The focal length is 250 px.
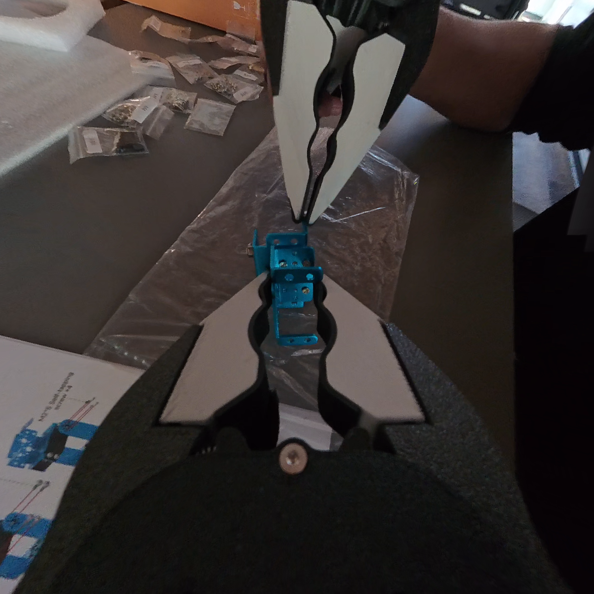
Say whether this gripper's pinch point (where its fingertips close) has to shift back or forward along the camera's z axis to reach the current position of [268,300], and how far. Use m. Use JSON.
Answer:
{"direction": "back", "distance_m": 0.027}

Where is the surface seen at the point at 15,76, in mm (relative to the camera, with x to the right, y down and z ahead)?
(-269, -211, 238)

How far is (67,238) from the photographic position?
7.08 inches

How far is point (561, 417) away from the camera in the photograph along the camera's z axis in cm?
16.2

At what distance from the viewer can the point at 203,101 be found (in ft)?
0.904

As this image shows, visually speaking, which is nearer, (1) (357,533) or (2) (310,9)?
(1) (357,533)

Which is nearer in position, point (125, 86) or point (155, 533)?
point (155, 533)

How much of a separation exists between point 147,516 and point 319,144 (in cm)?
31.8

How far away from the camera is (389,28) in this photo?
130 millimetres

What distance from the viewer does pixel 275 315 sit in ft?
0.494

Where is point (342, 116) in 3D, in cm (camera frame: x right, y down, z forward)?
(2.7, -10.5, 14.5)

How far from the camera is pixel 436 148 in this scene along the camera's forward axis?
319mm

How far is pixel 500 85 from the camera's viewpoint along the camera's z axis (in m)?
0.280

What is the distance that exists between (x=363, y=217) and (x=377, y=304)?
0.093m

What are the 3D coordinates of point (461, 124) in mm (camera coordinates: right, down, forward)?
(223, -234, 338)

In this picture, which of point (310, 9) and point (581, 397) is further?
point (581, 397)

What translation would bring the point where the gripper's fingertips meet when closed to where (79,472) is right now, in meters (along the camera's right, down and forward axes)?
(-0.047, 0.052, -0.099)

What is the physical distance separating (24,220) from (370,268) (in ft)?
0.870

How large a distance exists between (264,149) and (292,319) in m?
0.189

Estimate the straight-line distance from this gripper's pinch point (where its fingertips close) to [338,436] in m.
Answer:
0.104

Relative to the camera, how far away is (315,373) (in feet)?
0.553

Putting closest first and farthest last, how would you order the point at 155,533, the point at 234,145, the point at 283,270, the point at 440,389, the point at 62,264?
the point at 155,533 → the point at 440,389 → the point at 283,270 → the point at 62,264 → the point at 234,145

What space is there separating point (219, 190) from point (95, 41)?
263 millimetres

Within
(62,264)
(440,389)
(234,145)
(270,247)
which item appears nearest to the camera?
(440,389)

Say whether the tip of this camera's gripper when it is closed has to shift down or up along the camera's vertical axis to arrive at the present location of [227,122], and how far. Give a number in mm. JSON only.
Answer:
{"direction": "up", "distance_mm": 174}

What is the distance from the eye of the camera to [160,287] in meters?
0.176

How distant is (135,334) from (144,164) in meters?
0.161
